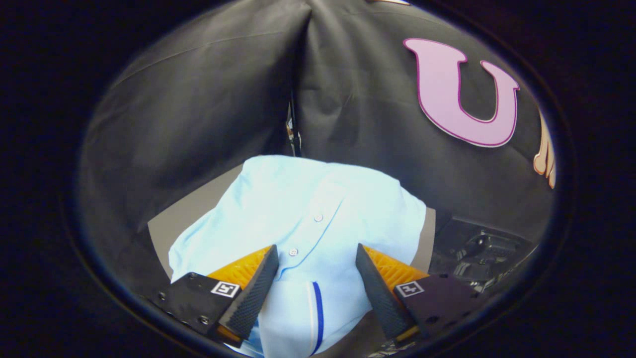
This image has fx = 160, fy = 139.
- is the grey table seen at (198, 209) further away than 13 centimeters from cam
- Yes
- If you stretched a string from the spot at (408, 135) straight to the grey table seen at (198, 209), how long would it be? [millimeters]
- 479 millimeters
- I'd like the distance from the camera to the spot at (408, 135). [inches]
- 14.0 inches
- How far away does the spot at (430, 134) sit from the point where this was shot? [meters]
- 0.316 meters
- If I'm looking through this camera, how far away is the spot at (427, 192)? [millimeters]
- 407 millimeters
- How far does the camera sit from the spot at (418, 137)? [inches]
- 13.5 inches
